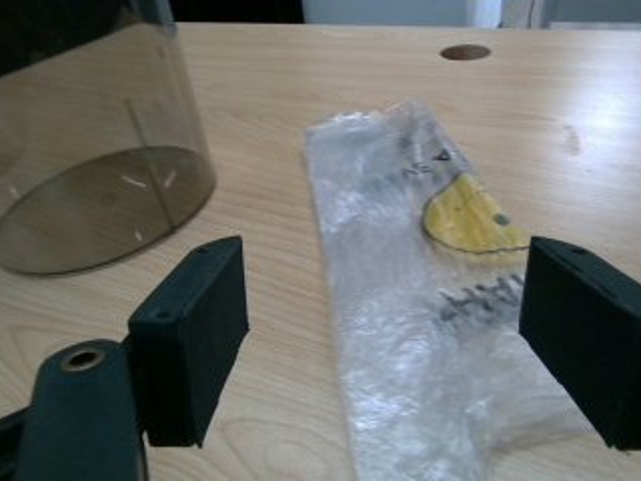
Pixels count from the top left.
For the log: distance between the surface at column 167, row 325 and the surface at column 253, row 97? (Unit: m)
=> Around 0.371 metres.
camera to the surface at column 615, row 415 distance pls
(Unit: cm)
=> It's about 6.8 centimetres away.
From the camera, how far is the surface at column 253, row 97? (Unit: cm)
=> The depth is 40.7 centimetres.
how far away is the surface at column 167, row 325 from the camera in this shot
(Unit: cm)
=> Depth: 6.8 centimetres.
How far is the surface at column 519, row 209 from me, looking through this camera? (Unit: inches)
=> I'd estimate 9.1 inches.
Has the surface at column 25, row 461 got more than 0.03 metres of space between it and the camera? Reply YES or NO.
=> YES
